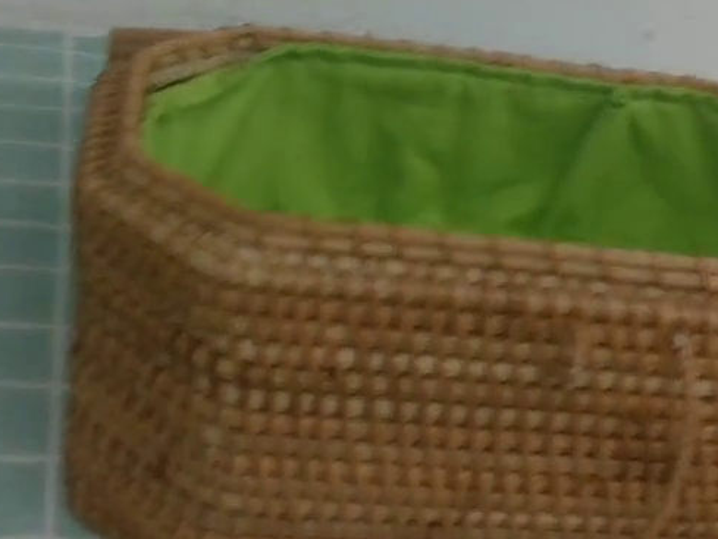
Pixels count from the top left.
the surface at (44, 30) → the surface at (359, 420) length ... 497 mm
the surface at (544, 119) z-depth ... 489 mm
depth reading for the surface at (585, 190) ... 500 mm
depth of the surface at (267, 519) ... 357 mm
